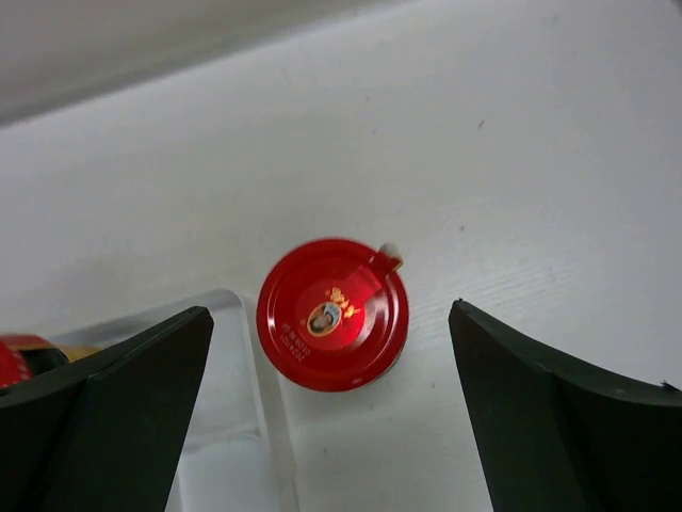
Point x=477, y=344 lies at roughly 119 mm from the camera.
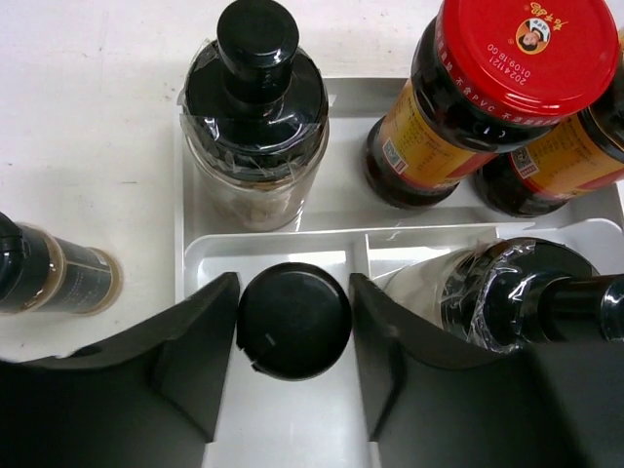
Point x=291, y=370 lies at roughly 124 mm from the camera.
